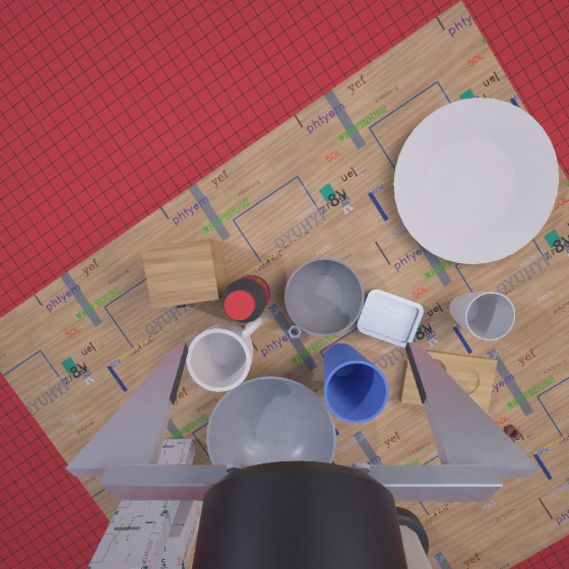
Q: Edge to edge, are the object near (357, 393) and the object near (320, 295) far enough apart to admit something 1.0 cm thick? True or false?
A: True.
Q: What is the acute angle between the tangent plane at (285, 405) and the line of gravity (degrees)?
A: 89
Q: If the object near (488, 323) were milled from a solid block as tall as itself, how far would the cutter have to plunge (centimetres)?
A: 5.9
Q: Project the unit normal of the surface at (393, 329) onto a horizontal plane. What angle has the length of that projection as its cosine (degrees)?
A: 90
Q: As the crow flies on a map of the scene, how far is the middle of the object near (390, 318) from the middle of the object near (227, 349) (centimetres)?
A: 21.9
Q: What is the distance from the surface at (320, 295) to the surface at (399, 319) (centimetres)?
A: 11.0
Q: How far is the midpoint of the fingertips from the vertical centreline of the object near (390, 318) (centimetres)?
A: 13.5
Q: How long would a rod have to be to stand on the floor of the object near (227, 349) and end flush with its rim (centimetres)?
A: 6.5
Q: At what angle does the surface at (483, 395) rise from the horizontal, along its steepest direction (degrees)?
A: 0
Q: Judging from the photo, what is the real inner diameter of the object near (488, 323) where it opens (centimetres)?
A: 5.4
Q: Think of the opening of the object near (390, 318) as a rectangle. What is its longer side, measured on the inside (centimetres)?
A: 6.5
